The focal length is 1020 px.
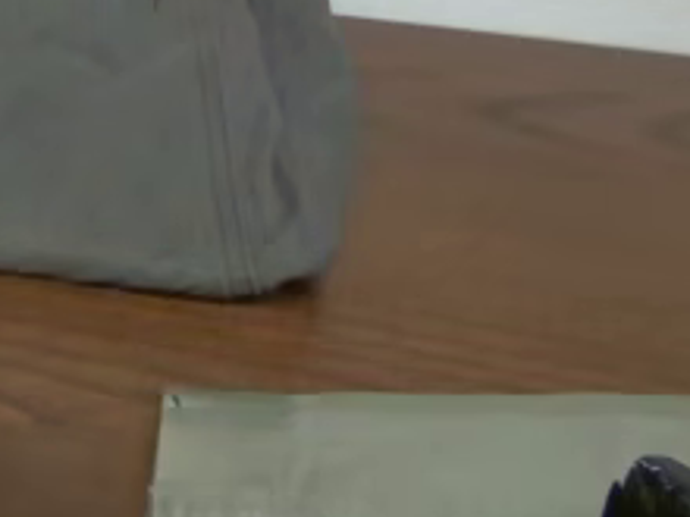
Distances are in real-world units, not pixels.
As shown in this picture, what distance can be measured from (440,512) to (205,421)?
0.249 feet

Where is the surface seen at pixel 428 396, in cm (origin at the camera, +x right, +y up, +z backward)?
(2.6, -4.6, -36.5)

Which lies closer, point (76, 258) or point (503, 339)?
point (76, 258)

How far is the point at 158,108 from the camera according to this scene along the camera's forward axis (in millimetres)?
421

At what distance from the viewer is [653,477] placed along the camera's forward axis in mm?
100

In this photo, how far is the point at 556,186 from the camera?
0.498 metres

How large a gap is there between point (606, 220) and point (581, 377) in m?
0.113

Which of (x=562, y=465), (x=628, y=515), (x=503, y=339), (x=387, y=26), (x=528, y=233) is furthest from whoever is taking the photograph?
(x=387, y=26)

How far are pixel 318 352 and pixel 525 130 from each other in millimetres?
218

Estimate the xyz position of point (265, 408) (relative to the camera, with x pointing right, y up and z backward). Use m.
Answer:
(-0.028, -0.049, -0.343)

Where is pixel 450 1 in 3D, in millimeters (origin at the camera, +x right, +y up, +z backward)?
(59, 151, -609)

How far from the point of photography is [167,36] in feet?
1.524

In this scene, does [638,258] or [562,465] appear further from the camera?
[638,258]

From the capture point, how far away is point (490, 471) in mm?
345

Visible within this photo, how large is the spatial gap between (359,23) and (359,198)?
18.7 cm

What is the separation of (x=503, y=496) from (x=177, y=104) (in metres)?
0.197

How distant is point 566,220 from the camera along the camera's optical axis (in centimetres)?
47.7

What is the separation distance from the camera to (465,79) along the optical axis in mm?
569

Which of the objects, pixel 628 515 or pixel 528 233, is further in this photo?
pixel 528 233

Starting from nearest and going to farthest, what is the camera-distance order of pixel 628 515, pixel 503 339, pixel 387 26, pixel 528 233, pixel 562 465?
pixel 628 515
pixel 562 465
pixel 503 339
pixel 528 233
pixel 387 26

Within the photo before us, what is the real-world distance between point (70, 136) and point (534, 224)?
0.205 metres

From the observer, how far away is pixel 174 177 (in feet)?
1.277

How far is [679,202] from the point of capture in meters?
0.509
